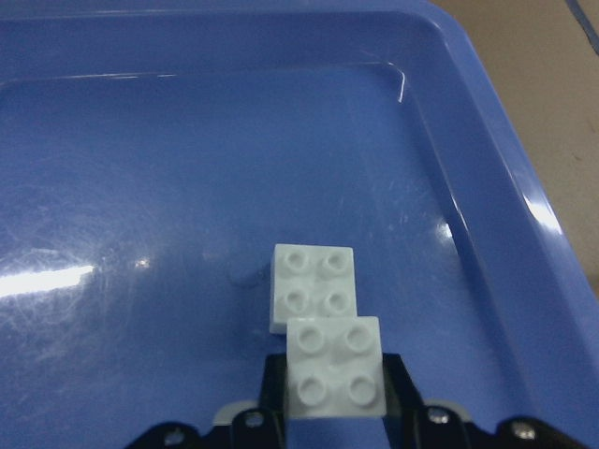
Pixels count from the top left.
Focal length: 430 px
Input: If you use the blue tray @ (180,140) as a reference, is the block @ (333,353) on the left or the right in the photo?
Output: Right.
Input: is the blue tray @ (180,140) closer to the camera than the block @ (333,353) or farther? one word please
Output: Farther.
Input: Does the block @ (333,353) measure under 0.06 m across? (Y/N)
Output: Y.
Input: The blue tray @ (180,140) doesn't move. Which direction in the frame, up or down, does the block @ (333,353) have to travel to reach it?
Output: Up.
